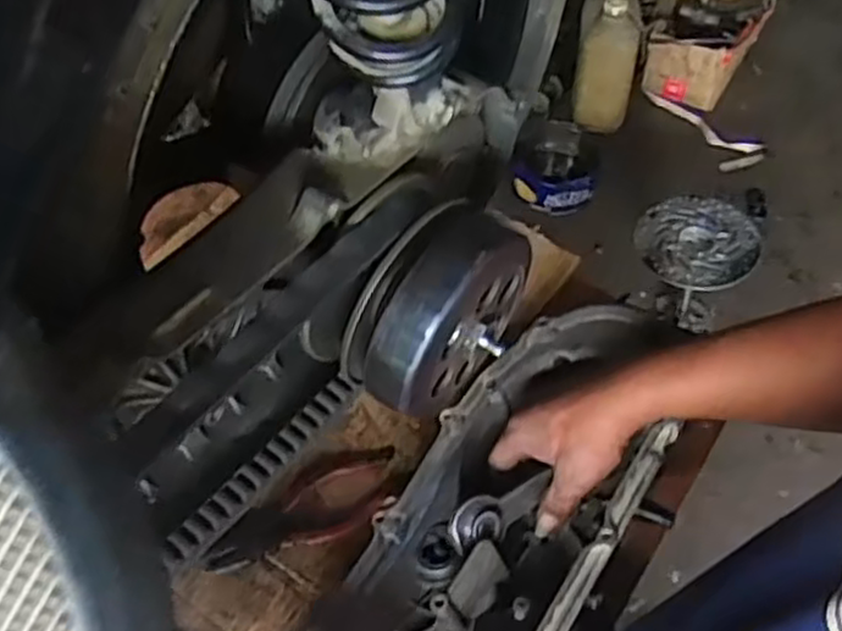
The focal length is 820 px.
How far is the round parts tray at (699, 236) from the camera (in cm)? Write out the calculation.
Edges: (633, 242), (762, 242)
Real size ~ 22.5 cm
Apparent size = 762 - 633 = 129 px
Distance = focal length * real size / apparent size = 820 * 22.5 / 129 = 143.0 cm
